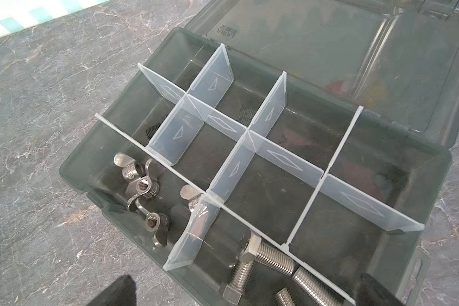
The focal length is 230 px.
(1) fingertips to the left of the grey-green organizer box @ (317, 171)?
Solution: Yes.
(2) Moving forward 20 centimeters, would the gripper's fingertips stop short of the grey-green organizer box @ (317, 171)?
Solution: No.
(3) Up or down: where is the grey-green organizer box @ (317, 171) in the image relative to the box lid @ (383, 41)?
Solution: Down.
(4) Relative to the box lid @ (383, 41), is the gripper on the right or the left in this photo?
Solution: Left.
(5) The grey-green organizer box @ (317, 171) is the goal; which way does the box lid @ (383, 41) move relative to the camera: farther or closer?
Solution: Closer.
